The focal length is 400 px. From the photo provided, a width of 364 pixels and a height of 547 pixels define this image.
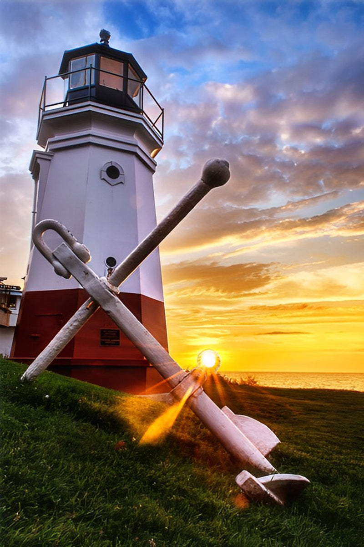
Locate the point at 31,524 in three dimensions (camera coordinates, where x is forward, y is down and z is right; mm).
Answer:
(2688, 1668, -1002)

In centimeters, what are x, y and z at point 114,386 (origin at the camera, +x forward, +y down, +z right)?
(982, 274, -164)

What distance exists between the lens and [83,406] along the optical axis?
5.41 m

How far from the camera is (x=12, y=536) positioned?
2.47m

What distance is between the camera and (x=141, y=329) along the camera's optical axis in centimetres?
497

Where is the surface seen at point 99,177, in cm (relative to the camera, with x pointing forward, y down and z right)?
(1116, -264, -228)

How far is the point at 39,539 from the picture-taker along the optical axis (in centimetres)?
253

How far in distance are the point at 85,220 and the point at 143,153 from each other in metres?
3.00

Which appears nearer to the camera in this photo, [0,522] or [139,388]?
[0,522]

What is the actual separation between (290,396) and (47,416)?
12069 millimetres

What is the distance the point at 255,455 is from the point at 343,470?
6.54 feet

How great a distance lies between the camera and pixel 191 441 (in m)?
5.34

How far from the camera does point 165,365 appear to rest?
15.9 feet

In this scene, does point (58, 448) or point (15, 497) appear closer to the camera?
point (15, 497)

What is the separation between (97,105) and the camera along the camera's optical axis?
442 inches

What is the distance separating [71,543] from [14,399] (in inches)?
112

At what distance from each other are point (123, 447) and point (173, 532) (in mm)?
1426

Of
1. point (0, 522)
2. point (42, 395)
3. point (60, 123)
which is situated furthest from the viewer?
point (60, 123)

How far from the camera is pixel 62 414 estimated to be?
5.06 meters

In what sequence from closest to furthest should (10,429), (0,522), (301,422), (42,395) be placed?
(0,522) < (10,429) < (42,395) < (301,422)

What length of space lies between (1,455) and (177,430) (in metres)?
2.74

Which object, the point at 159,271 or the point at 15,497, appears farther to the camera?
the point at 159,271

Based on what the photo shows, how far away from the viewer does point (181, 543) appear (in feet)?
9.93
